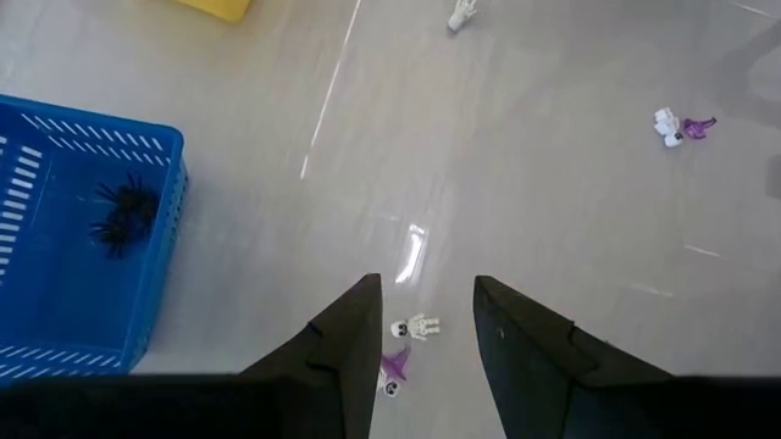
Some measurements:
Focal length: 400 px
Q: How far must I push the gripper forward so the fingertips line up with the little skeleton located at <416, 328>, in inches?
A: About 5.8 inches
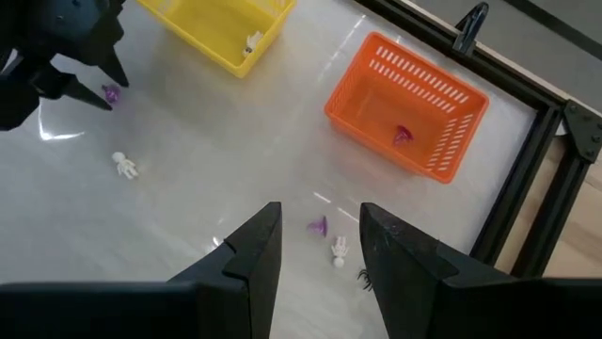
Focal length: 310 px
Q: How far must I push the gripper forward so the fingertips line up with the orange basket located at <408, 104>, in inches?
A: About 11.5 inches
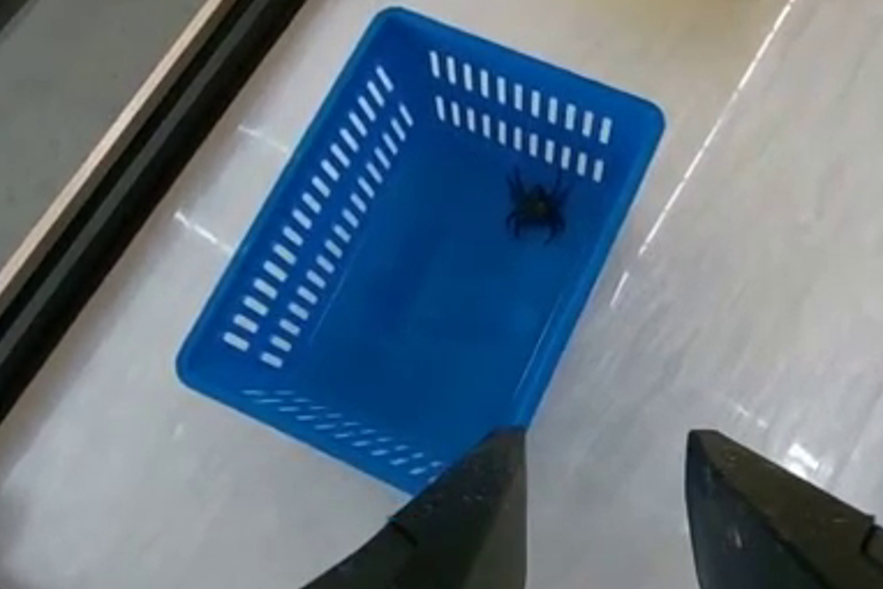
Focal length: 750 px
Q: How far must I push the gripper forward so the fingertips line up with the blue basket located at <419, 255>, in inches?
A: About 7.9 inches
